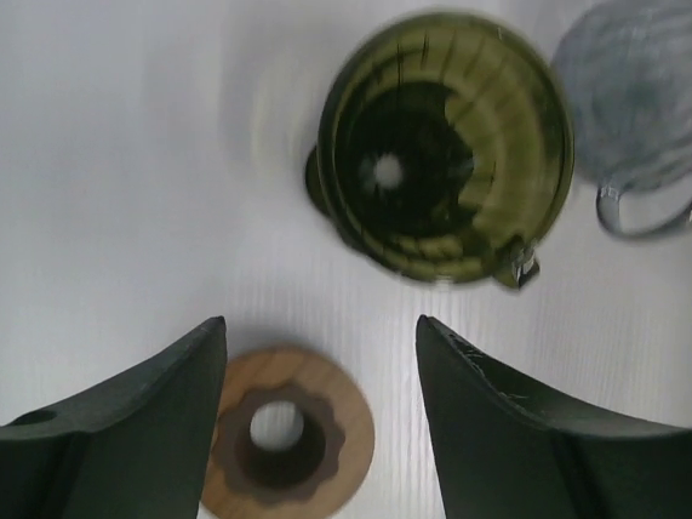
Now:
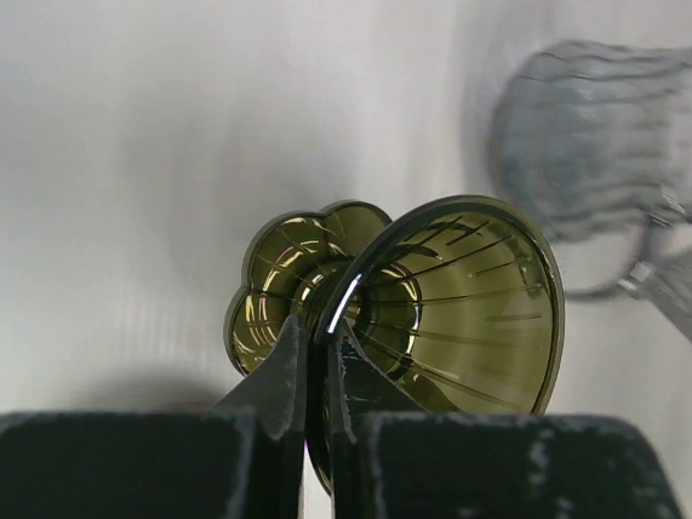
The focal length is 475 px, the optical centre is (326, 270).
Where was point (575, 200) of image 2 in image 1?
[638, 143]
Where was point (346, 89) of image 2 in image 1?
hidden
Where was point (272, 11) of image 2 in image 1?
[334, 4]
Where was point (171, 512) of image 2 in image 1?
on the gripper
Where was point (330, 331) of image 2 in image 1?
moved
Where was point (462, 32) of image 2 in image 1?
[513, 1]
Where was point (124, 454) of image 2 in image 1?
on the gripper
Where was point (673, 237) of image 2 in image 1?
out of view
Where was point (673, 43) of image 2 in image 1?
out of view
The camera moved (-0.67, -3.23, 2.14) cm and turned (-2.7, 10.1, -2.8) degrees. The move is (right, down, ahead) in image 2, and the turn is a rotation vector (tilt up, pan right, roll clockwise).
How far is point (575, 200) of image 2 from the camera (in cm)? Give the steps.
Match in image 1: (638, 143)
Lens distortion: small
Without the rotation = (638, 143) rotated by (2.7, -10.1, 2.8) degrees = (538, 144)
Shift in y = 144 − 200 = -56 px
Pixels from centre = 144 − 270 = -126 px
Depth = (focal length × move down − pixels from centre × move ahead) ÷ shift = (475 × (-3.23) − (-126) × 2.14) ÷ (-56) = (-1534.25 − (-269.64)) ÷ (-56) = -1264.61 ÷ (-56) = 22.6 cm
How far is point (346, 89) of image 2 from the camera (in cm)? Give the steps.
Match in image 1: hidden, so can't triangulate
Depth by eye ≈ 22.9 cm
